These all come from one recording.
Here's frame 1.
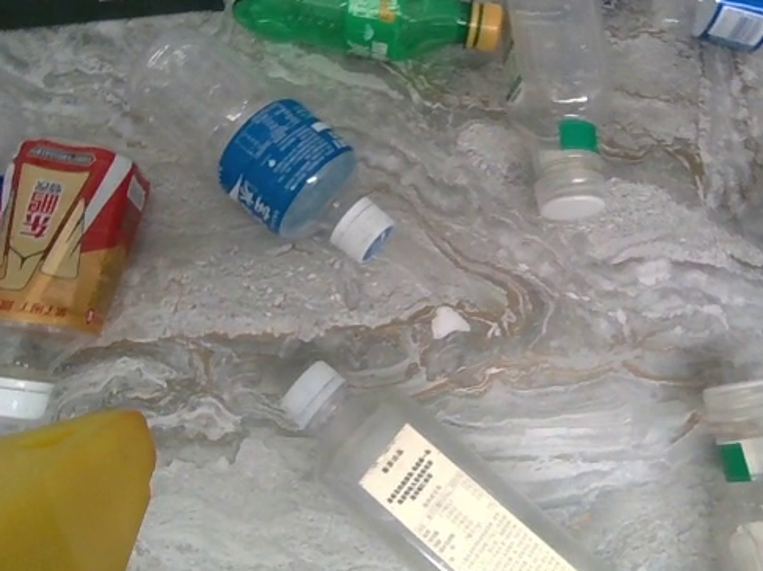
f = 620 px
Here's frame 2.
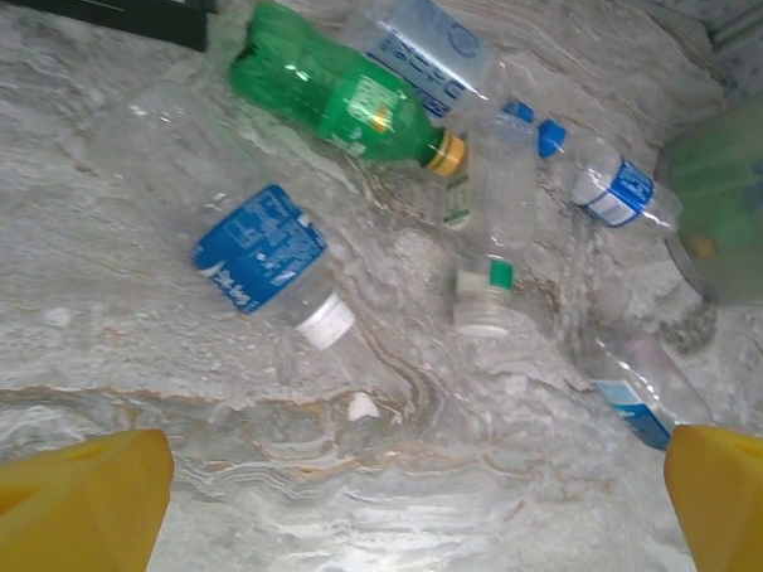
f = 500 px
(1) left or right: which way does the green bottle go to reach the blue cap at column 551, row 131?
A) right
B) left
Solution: A
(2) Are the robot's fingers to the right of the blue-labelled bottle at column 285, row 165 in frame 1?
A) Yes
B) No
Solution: A
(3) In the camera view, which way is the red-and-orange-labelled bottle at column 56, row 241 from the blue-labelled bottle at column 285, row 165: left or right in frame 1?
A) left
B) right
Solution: A
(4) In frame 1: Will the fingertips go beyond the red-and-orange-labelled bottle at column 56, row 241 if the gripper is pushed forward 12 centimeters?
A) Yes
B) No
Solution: B
